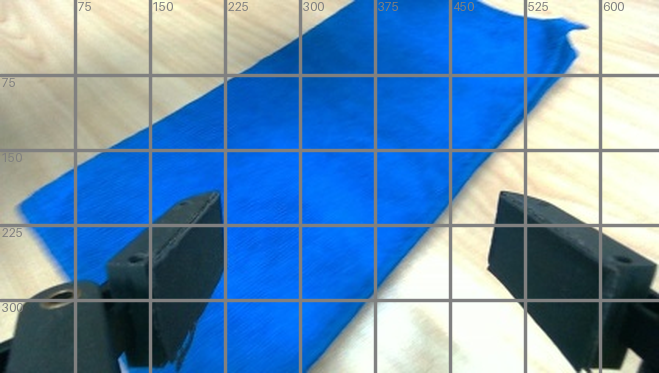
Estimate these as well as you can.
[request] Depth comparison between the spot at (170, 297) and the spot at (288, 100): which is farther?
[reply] spot at (288, 100)
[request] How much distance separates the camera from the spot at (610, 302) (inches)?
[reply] 2.4
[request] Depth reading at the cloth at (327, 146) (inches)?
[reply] 7.2
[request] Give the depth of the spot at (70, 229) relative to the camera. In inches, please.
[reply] 6.4
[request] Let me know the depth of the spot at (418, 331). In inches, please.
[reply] 5.3
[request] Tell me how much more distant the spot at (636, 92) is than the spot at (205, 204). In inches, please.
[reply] 4.6
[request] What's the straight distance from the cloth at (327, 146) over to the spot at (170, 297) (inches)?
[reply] 5.0
